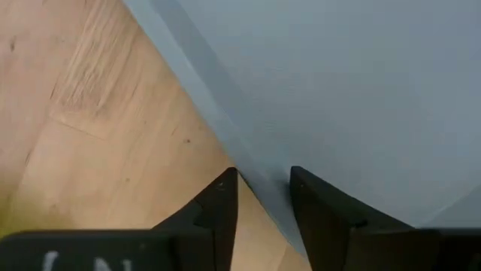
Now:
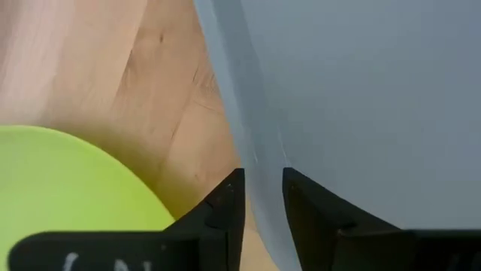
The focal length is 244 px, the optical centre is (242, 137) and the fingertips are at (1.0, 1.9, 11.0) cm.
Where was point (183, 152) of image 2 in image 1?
[40, 177]
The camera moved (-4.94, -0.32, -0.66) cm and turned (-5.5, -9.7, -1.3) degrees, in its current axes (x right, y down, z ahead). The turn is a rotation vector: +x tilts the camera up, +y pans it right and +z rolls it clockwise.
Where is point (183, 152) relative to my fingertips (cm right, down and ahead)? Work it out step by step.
In image 1: (40, 177)
Lens distortion: small
Without the rotation = (40, 177) rotated by (5.5, 9.7, 1.3) degrees = (103, 147)
Parallax in x = 103 − 183 = -80 px
Pixels from centre = 103 − 242 = -139 px
Depth = (focal length × move right − pixels from centre × move ahead) ÷ parallax = (244 × (-4.94) − (-139) × (-0.66)) ÷ (-80) = (-1205.36 − 91.74) ÷ (-80) = -1297.1 ÷ (-80) = 16.2 cm
Right of the camera = (x − centre x) × depth ÷ focal length = (183 − 242) × 16.2 ÷ 244 = -3.9 cm
Down from the camera = (y − centre y) × depth ÷ focal length = (152 − 137) × 16.2 ÷ 244 = 1.0 cm
From the fingertips = (right, down, depth) − fingertips = (-3.9, 1.0, 16.2) − (1.0, 1.9, 11.0) = (-4.9, -0.9, 5.2) cm
Would the fingertips close on that exact spot? no
